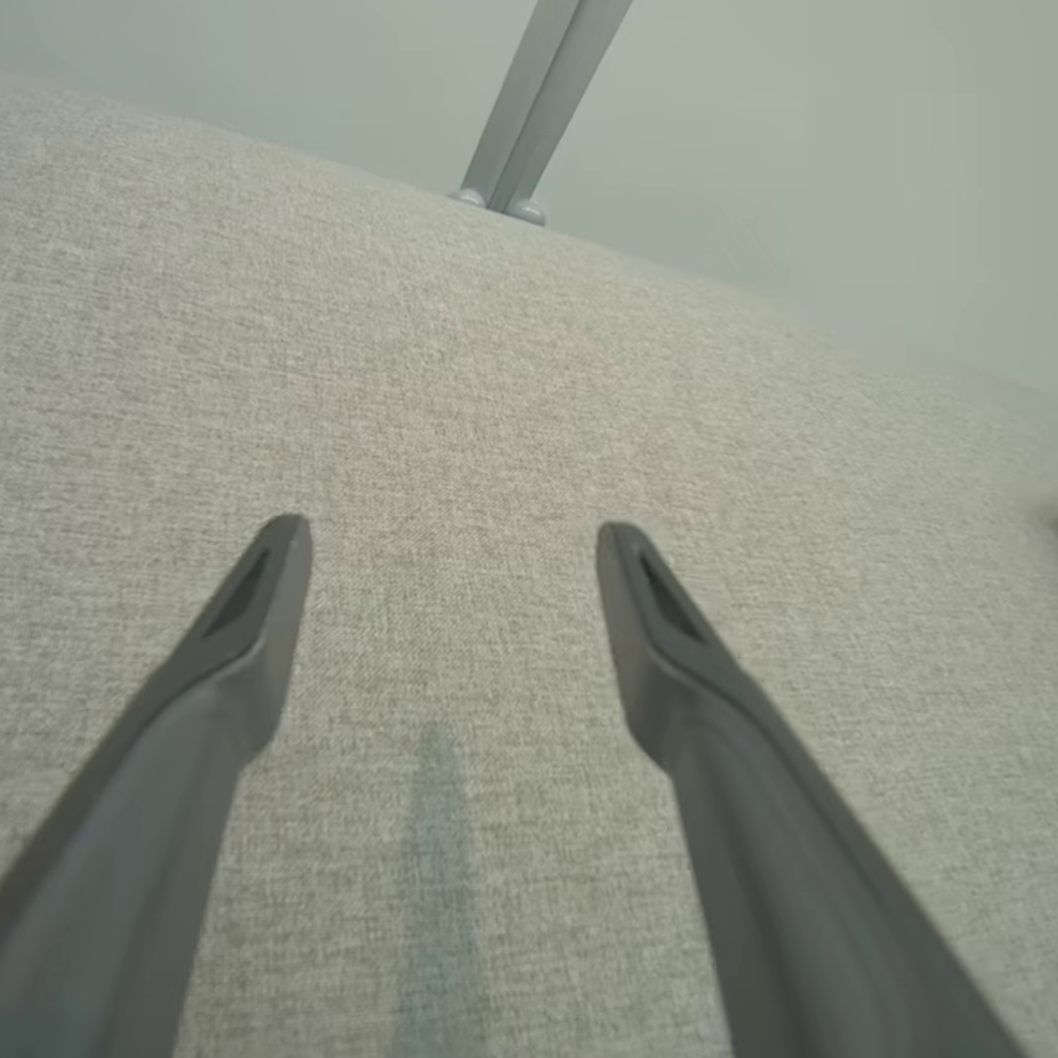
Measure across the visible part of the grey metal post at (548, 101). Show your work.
Actual span ~ 6.3 cm
Opposite edges: (502, 82), (574, 112)
Span in pixels = sqrt((574 - 502)**2 + (112 - 82)**2) = 78 px
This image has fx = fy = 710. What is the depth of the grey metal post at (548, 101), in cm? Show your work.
Depth = focal length * actual span / span in pixels = 710 * 6.3 / 78 = 57.3 cm
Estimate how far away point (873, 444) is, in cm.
28.6
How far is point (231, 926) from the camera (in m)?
0.106
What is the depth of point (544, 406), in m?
0.214
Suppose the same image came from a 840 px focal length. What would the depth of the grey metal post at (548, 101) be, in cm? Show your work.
Depth = focal length * actual span / span in pixels = 840 * 6.3 / 78 = 67.8 cm
